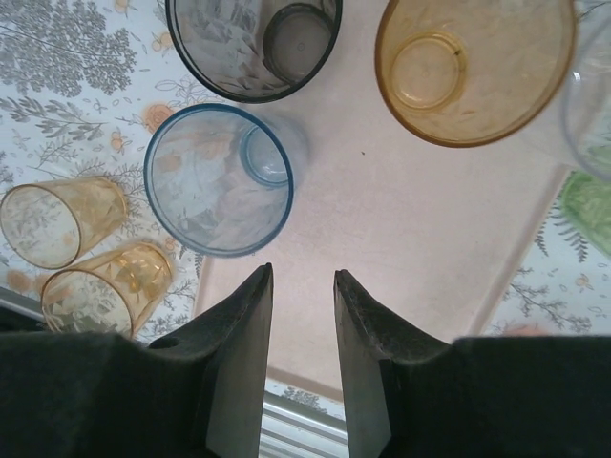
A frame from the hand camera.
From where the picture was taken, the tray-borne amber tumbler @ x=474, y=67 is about 28.3 centimetres away.
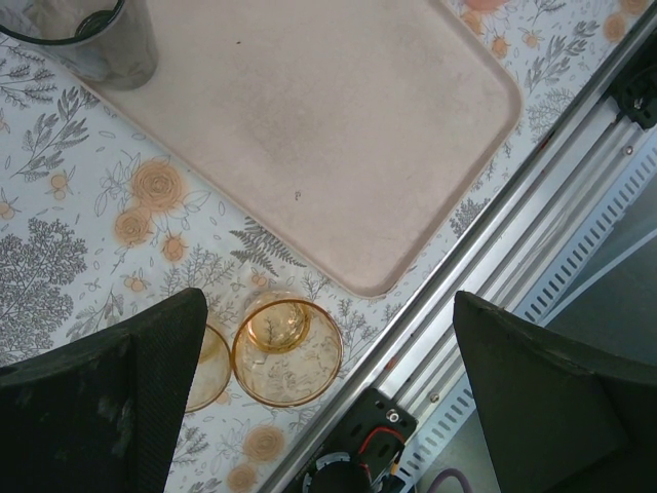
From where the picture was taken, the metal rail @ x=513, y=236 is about 43.2 centimetres away.
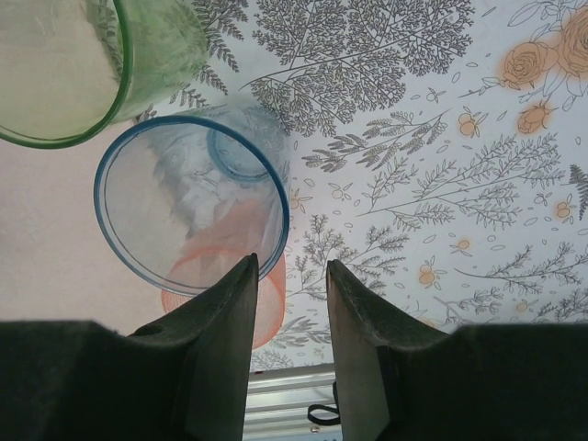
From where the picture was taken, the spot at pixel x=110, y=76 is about 25.9 centimetres away.
